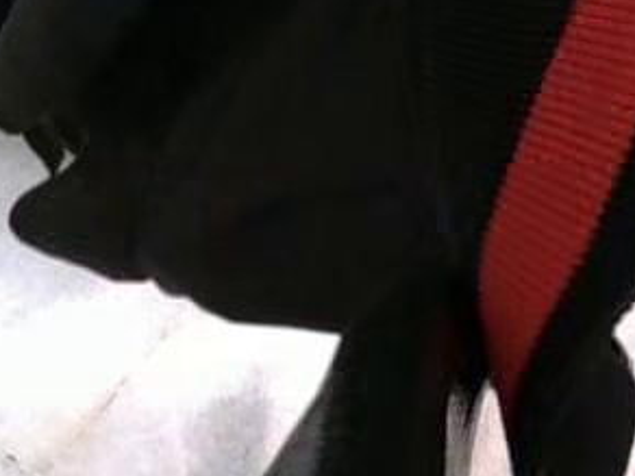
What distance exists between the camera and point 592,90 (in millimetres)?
65

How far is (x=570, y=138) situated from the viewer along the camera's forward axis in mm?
67

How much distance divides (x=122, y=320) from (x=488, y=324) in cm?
68.2

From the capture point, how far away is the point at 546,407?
79 mm

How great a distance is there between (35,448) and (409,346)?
707 millimetres

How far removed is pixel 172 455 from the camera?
29.67 inches

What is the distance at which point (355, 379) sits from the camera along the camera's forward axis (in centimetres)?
7.0

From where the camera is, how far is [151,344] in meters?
0.745

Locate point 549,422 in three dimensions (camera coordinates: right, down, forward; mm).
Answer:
(21, 17, 80)

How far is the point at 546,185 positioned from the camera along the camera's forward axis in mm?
70

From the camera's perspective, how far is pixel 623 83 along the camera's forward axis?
0.063 metres

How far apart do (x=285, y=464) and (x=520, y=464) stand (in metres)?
0.028

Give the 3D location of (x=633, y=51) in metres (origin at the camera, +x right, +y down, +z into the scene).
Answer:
(0.023, -0.014, 0.062)

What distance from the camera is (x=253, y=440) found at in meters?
0.772

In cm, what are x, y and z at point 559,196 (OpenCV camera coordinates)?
(1.9, -0.3, 6.9)
